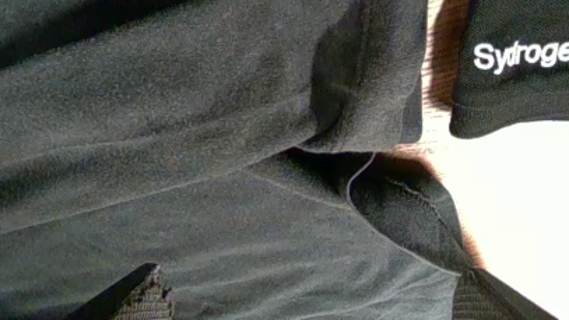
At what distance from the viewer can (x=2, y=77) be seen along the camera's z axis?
0.481 feet

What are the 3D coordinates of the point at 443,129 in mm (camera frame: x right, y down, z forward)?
(70, -13, 193)

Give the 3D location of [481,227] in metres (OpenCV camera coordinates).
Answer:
(0.103, 0.035, 0.233)

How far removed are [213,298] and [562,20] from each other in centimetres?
21.4

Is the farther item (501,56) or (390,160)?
(390,160)

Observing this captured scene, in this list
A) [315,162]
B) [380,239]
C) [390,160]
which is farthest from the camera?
[380,239]

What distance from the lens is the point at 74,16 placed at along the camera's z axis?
146 mm

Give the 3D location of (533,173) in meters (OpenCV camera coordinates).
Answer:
(0.119, 0.007, 0.210)

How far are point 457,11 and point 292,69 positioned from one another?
0.065m

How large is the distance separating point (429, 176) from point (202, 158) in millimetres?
107

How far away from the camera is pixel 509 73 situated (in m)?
0.162

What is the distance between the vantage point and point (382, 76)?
5.57 inches

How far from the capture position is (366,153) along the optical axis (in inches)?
6.85

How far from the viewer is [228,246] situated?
9.14 inches

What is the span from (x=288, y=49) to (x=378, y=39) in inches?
1.17

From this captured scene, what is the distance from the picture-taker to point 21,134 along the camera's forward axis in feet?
0.542

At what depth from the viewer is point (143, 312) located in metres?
0.086

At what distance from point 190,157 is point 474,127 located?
108 mm

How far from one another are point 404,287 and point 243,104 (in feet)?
0.516

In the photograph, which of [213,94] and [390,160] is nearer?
[213,94]

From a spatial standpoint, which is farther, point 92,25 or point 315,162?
point 315,162

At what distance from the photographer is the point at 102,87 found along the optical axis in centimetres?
15.0

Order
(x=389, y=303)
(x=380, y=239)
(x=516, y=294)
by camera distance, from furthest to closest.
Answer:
1. (x=389, y=303)
2. (x=380, y=239)
3. (x=516, y=294)
